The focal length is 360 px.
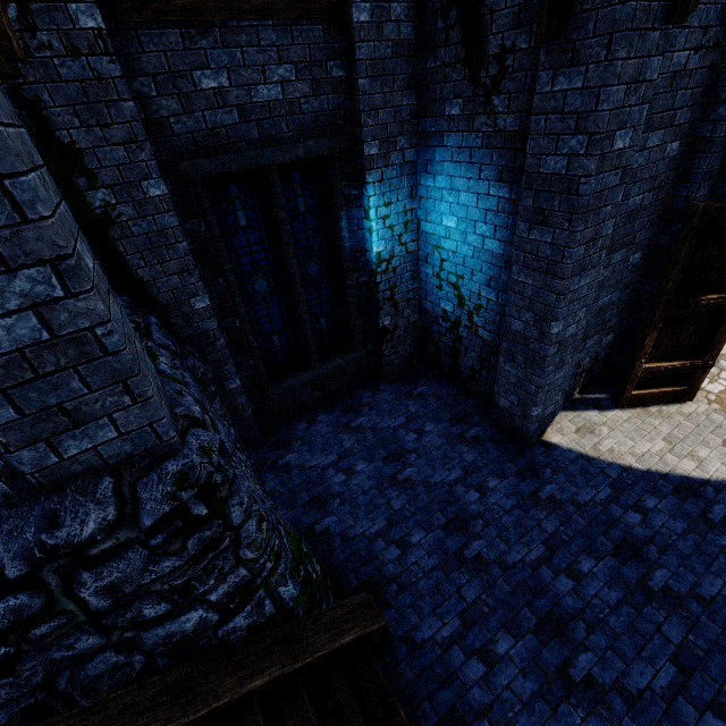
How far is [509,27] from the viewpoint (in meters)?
4.09

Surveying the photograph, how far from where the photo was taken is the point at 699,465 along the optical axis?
554 centimetres

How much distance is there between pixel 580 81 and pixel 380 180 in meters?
2.92

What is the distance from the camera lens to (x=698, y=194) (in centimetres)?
523

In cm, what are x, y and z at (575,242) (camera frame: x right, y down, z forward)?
(241, -137, 411)

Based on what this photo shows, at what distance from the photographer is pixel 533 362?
5.25 meters

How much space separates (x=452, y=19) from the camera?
4641mm

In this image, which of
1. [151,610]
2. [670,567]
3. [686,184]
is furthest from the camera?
[686,184]

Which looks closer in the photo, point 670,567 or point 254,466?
point 670,567

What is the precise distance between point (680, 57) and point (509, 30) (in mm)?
1922

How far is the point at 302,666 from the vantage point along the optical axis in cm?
323

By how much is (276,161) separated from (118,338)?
3906 millimetres

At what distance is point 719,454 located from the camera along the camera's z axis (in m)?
5.66

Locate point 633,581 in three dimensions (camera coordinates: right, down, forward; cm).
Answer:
(326, 263, 437)

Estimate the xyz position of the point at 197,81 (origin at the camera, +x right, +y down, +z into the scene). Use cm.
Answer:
(-194, -332, 427)

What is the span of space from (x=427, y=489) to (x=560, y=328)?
10.0 feet

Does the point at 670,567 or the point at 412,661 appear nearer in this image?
the point at 412,661

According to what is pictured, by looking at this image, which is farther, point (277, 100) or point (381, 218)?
point (381, 218)

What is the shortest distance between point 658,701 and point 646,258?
5.81 meters

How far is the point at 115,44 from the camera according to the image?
3795mm

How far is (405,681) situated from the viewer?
3838 millimetres

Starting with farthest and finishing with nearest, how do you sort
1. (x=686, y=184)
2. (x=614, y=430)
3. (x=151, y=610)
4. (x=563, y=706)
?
(x=614, y=430) > (x=686, y=184) > (x=563, y=706) > (x=151, y=610)

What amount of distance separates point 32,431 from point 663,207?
7709mm
